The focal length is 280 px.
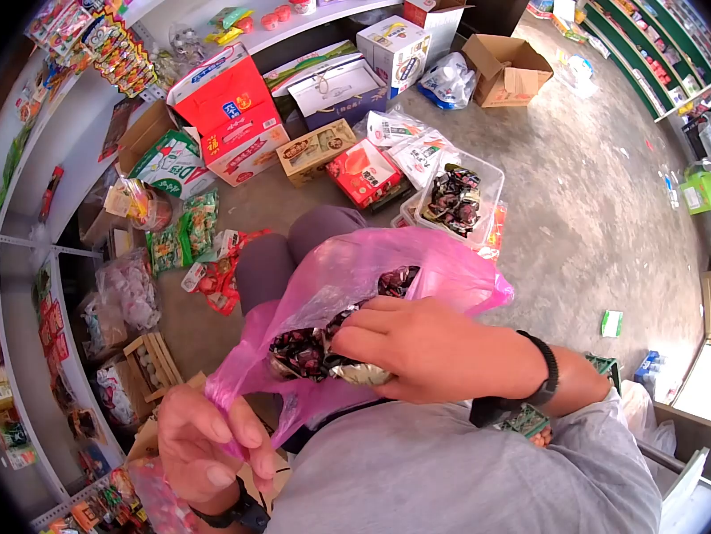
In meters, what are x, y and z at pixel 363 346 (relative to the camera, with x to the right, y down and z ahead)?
(0.006, 0.058, 0.195)

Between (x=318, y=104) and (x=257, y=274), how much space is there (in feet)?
2.112

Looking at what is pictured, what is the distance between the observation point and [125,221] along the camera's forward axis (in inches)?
34.37

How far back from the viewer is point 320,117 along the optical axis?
31.77 inches

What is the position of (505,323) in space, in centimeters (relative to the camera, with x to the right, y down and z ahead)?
(54.4, 20.3, 88.0)

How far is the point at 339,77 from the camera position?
0.801 metres

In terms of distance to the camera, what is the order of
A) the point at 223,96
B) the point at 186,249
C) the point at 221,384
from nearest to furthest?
1. the point at 221,384
2. the point at 223,96
3. the point at 186,249

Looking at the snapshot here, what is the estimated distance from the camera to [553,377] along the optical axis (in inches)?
7.48

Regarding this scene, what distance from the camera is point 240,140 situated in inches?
29.75

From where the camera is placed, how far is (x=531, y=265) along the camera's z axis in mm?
885

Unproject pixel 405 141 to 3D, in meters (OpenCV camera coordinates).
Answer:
(0.167, -0.427, 0.853)

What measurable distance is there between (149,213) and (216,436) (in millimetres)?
1097

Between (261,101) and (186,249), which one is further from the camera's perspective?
(186,249)

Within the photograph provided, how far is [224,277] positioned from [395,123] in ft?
2.676

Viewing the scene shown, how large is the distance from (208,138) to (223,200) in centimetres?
26.9

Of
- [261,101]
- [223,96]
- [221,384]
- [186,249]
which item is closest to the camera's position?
[221,384]

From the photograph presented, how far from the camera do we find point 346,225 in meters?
0.454

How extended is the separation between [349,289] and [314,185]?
0.784 metres

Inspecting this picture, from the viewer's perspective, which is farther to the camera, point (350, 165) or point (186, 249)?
point (186, 249)

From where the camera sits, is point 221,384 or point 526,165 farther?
point 526,165

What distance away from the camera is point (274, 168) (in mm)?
943

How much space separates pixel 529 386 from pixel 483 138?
41.09 inches

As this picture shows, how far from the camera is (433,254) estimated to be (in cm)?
26.9
